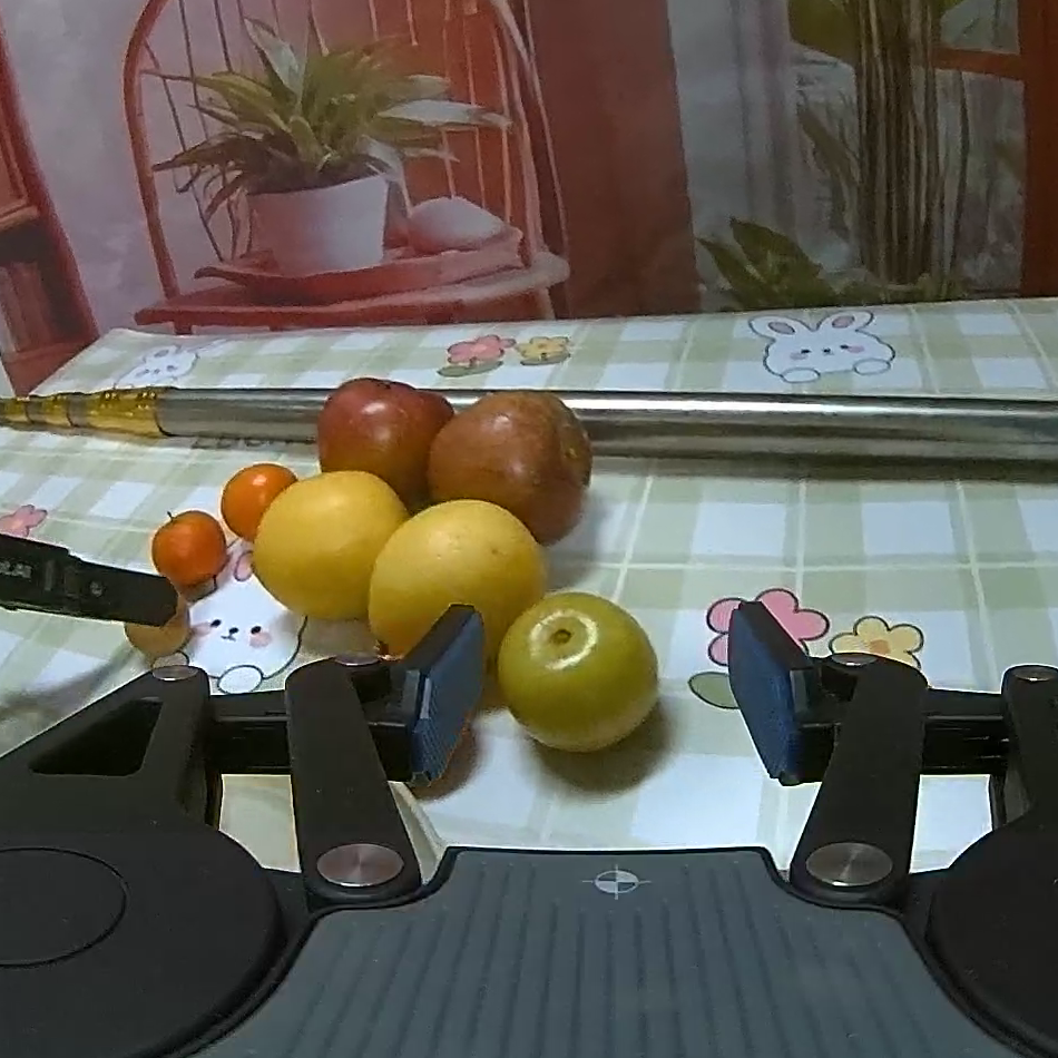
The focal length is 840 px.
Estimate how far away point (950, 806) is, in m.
0.20
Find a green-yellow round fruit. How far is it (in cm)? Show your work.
Pixel: (579, 670)
Opposite edges: (528, 610), (628, 736)
Size in pixels = √((628 − 528)² + (736 − 610)²) = 161 px
Physical size ≈ 4.7 cm
Distance from the camera = focal length × physical size / size in pixels = 840 × 4.7 / 161 = 24.5 cm
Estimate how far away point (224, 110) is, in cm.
66.2
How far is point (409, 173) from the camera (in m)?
0.68
